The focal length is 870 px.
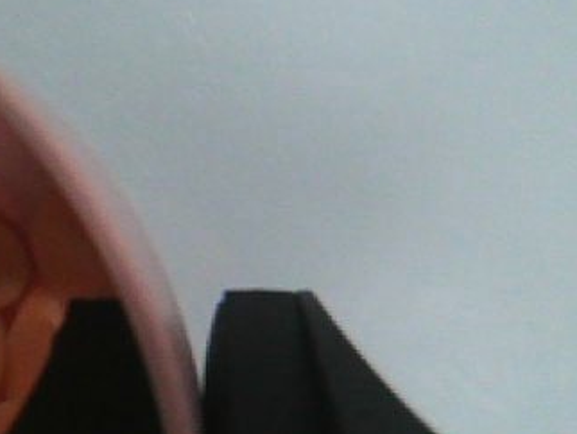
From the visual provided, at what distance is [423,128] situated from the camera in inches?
9.52

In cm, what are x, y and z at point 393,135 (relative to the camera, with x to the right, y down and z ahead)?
(2.8, -2.2, 24.1)

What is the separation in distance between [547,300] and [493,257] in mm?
17

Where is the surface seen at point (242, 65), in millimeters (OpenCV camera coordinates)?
(-12, -42, 240)

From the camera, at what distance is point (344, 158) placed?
0.239 meters

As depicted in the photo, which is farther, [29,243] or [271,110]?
[271,110]

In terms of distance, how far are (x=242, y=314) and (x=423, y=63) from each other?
5.92 inches

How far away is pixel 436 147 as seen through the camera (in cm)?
24.2

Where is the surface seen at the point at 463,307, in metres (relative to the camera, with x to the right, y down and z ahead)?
(0.045, 0.023, 0.239)

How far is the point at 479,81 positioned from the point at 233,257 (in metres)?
0.082

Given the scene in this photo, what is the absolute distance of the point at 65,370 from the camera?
95mm

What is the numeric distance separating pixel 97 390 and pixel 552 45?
0.623 feet

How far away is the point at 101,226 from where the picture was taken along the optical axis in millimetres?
196

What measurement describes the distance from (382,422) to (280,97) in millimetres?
161

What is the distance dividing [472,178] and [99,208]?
10.1cm

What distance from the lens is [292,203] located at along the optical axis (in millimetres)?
239

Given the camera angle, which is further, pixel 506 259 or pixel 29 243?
pixel 506 259

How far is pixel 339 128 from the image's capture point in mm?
240

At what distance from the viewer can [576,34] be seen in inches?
9.70

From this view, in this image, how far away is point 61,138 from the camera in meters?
0.221
